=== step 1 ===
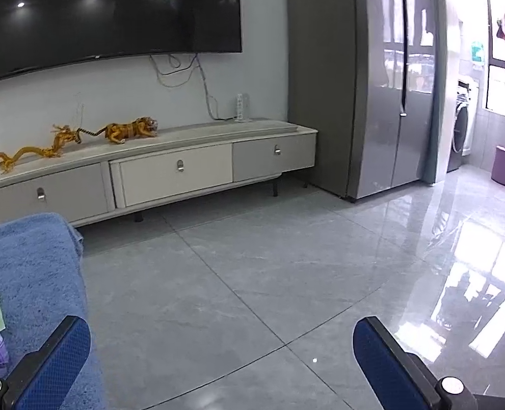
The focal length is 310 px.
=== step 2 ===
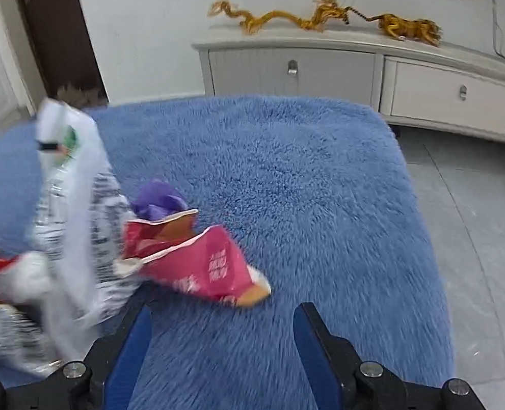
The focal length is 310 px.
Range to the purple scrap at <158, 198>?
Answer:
0.17 m
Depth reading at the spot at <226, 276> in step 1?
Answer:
1.14 m
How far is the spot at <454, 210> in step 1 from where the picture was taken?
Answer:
1.81 m
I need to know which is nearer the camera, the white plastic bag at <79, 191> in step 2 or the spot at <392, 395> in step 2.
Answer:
the spot at <392, 395> in step 2
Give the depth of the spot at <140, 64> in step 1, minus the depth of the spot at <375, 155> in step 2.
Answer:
1.16 m
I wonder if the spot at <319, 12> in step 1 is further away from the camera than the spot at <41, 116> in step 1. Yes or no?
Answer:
yes
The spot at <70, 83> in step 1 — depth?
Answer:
1.22 m
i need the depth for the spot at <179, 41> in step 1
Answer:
1.41 m
